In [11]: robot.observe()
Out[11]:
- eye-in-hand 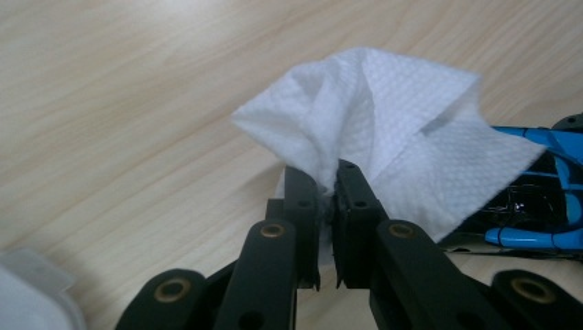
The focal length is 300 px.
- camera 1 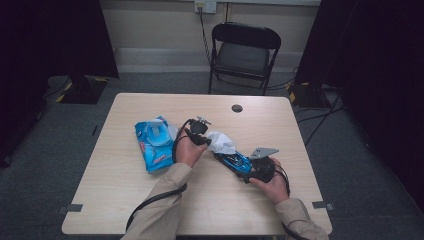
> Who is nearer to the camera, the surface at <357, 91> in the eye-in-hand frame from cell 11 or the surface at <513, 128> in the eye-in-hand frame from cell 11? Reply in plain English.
That's the surface at <357, 91> in the eye-in-hand frame from cell 11.
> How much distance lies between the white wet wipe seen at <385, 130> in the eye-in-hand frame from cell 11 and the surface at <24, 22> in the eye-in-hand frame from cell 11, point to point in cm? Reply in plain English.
I'd say 22.1 centimetres.
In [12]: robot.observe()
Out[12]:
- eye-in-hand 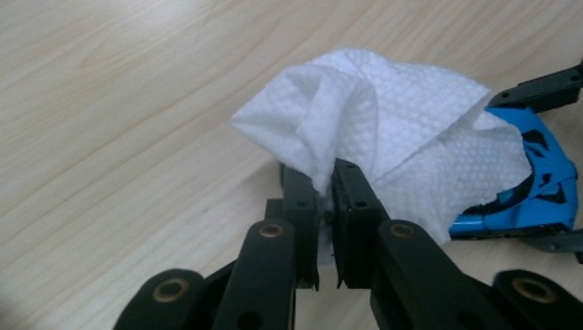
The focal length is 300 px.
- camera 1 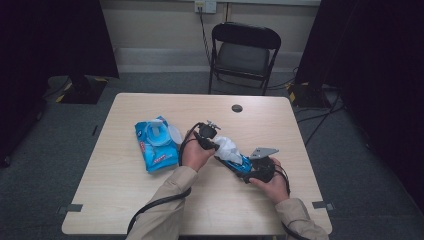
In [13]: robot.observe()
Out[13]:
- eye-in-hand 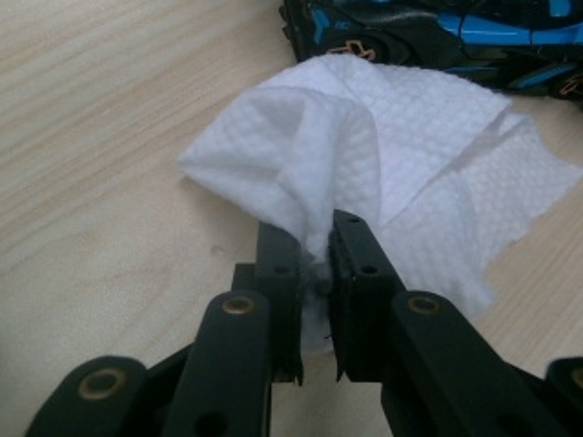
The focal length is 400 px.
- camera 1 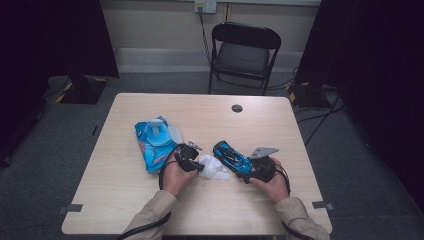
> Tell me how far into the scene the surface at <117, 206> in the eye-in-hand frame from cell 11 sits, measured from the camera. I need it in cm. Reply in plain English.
Estimated at 14.5 centimetres.
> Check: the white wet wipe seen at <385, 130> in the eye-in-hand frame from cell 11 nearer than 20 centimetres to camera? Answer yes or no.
Yes
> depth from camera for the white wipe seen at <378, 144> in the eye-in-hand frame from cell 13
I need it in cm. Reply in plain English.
Looks like 9.7 centimetres.
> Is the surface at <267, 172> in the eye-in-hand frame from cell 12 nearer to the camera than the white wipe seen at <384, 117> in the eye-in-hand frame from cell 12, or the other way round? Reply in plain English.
The white wipe seen at <384, 117> in the eye-in-hand frame from cell 12 sits closer.
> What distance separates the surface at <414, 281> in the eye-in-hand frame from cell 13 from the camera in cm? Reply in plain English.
Looks like 9.8 centimetres.
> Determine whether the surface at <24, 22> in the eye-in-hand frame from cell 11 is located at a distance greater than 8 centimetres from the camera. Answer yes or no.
Yes
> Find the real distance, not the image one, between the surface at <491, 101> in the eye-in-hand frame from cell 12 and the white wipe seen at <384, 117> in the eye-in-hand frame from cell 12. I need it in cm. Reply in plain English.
Around 9.3 centimetres.
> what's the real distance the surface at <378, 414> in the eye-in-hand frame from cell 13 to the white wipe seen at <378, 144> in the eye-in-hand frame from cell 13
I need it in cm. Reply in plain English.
It comes to 7.2 centimetres.
